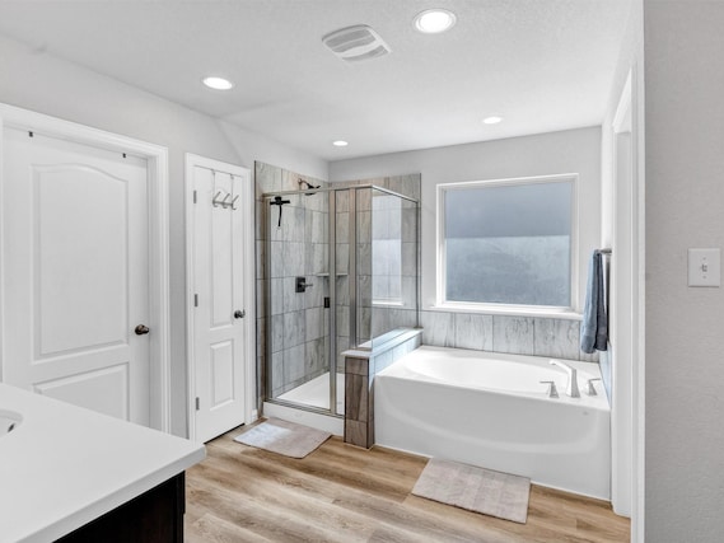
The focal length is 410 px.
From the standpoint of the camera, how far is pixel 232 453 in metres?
2.83

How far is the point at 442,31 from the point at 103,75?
5.94ft

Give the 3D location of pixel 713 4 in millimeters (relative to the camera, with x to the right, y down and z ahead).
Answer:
(1089, -829, 1284)

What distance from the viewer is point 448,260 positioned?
3846 millimetres

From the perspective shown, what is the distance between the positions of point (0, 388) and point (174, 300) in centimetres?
128

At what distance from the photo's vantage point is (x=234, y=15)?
1740 mm

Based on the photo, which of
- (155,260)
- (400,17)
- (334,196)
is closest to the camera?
(400,17)

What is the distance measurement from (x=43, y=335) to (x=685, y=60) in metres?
2.91

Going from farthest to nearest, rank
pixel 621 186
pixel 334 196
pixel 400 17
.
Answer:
pixel 334 196
pixel 621 186
pixel 400 17

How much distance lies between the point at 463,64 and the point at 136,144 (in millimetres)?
1890

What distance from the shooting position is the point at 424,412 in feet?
9.21

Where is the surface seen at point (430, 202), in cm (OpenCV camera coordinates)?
(63, -63, 381)

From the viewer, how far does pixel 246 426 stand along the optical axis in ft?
10.7

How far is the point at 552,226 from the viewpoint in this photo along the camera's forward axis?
3.48 meters

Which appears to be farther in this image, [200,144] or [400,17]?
[200,144]

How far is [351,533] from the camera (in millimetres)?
2000

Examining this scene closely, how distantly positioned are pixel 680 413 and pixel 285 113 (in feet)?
8.91

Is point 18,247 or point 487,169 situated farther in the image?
point 487,169

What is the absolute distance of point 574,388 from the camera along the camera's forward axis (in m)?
2.52

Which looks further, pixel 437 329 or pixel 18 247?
pixel 437 329

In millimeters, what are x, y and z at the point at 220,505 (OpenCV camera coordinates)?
(-757, 1255, 2226)

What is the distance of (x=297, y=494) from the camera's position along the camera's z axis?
2345 mm

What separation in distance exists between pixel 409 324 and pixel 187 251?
1956mm
